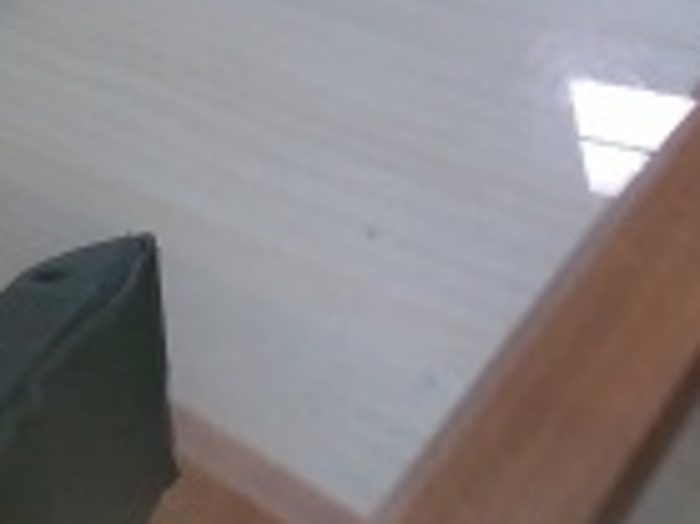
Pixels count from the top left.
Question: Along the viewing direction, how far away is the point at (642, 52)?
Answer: approx. 19.5 cm

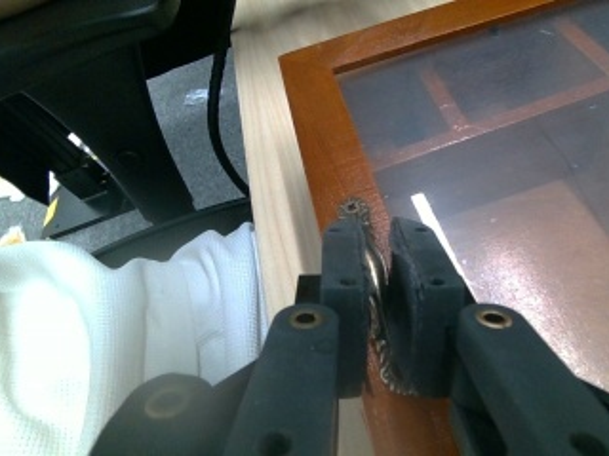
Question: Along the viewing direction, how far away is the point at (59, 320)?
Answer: approx. 27.6 cm

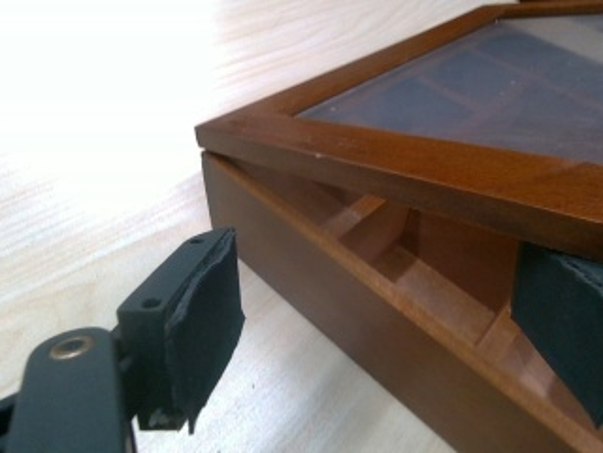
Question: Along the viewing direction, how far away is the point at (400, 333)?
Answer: approx. 13.3 cm

